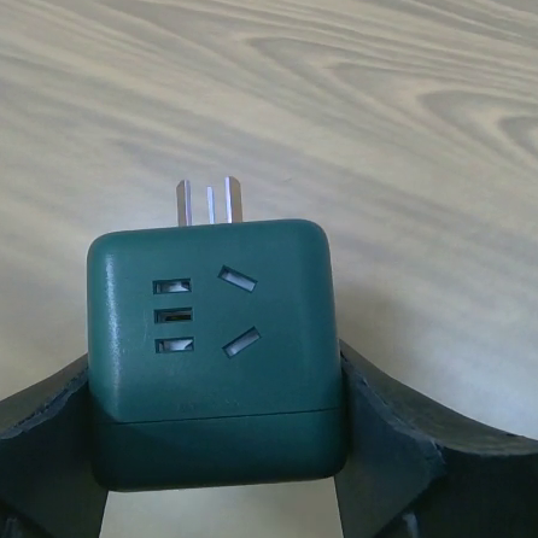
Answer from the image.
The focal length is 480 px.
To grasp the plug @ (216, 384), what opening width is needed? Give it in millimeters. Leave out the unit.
53

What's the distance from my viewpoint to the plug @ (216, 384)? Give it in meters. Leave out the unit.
0.098

